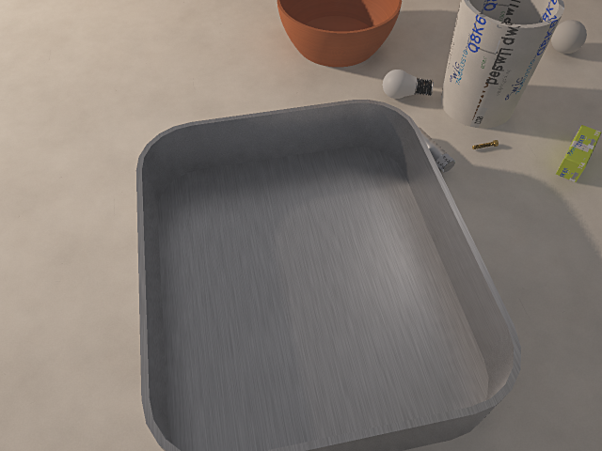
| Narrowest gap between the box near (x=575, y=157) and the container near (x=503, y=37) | 60 millimeters |
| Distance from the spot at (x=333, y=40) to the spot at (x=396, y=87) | 79 millimeters |
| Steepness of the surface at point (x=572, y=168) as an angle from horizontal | 90 deg |
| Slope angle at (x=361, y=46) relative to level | 74 deg |
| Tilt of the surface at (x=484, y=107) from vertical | 4 deg |
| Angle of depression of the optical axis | 54 deg |
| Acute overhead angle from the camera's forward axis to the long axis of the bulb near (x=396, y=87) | 81 deg |
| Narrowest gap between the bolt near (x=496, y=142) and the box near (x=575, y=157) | 57 millimeters |
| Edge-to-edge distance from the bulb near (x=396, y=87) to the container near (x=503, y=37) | 10 millimeters |
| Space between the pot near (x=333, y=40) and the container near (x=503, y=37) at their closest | 69 millimeters |
